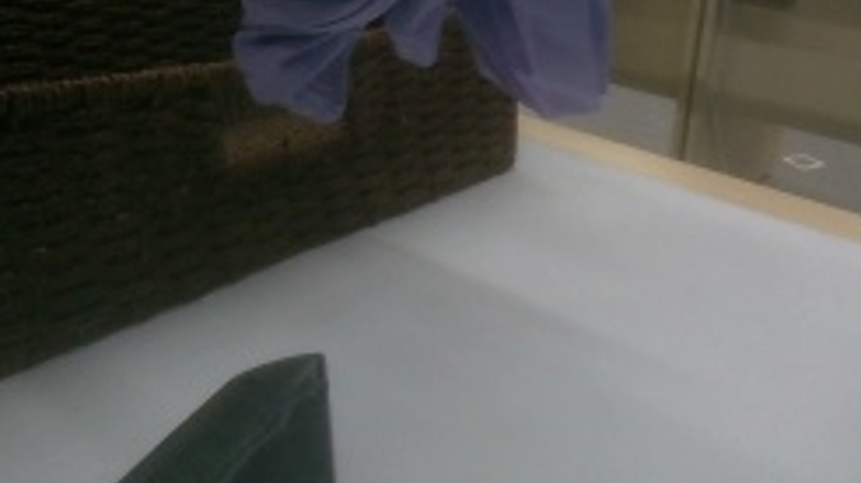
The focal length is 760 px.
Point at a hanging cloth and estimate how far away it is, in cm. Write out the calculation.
Location: (425, 8)
Edge pixels: (243, 24), (610, 24)
Apparent span = 610 - 243 = 367 px
Real span ≈ 13.6 cm
Depth = focal length * real span / apparent span = 760 * 13.6 / 367 = 28.2 cm
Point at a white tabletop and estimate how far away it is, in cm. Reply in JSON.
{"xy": [635, 400], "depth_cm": 34.2}
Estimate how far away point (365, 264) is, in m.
0.44
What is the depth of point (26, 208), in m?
0.32
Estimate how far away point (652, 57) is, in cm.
185.0
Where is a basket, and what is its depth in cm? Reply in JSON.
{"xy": [57, 190], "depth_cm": 32.8}
